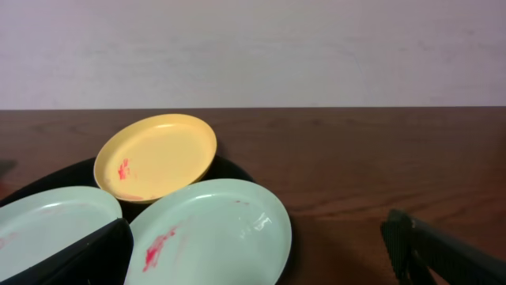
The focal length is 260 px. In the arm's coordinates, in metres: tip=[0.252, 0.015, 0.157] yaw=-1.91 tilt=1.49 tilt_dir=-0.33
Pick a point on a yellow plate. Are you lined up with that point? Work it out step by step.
Yellow plate: pixel (155, 155)
Where the gripper would land if lowered straight down: below the image
Error right in the image ≈ -0.159 m
Error up in the image ≈ 0.279 m
Image right, in the arm's axes = (cos(yaw), sin(yaw)) = (cos(-1.91), sin(-1.91)) = (-0.333, -0.943)
Image up, in the arm's axes = (-sin(yaw), cos(yaw)) = (0.943, -0.333)
Move = error right × image right + error up × image up = -0.159 × (-0.333, -0.943) + 0.279 × (0.943, -0.333) = (0.316, 0.057) m
New position = tip + move = (0.252, 0.015) + (0.316, 0.057) = (0.568, 0.072) m
Distance to move = √(0.316² + 0.057²) = 0.321 m
Lined up (within 0.02 m)? 0.321 ≥ 0.02, so no
